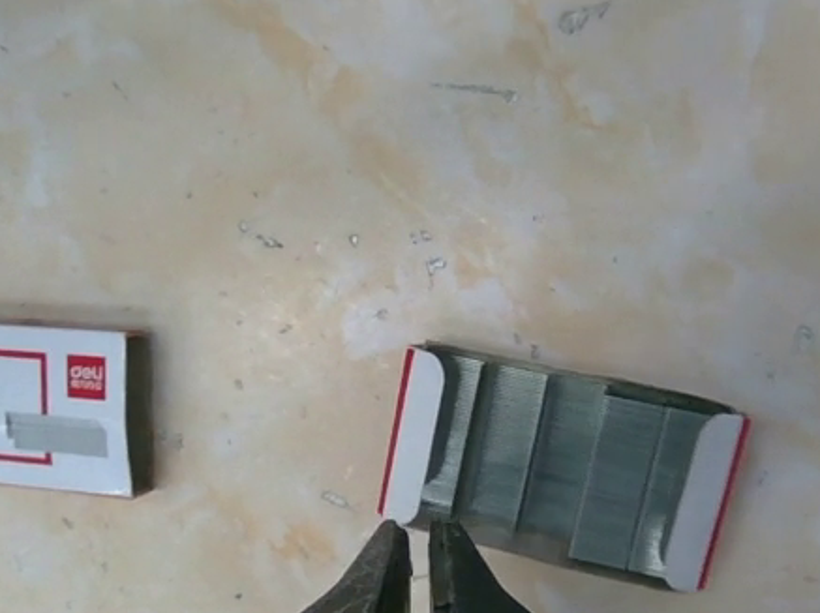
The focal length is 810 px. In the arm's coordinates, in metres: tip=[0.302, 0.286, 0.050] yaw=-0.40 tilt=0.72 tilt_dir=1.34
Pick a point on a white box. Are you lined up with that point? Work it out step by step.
White box: pixel (8, 400)
Spot straight below the gripper: (442, 504)
Error right in the image ≈ -0.103 m
Error up in the image ≈ 0.020 m
Image right, in the arm's axes = (cos(yaw), sin(yaw)) = (cos(-0.40), sin(-0.40)) = (0.921, -0.389)
Image up, in the arm's axes = (-sin(yaw), cos(yaw)) = (0.389, 0.921)
Move = error right * image right + error up * image up = -0.103 * (0.921, -0.389) + 0.020 * (0.389, 0.921) = (-0.087, 0.058) m
Goal = tip + move = (0.302, 0.286) + (-0.087, 0.058) = (0.215, 0.344) m
Distance to move = sqrt((-0.087)^2 + 0.058^2) = 0.105 m
Lined up (within 0.02 m)? 0.105 >= 0.02, so no
